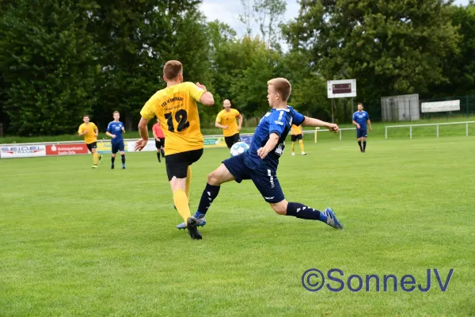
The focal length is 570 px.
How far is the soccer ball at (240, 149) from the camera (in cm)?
989.1
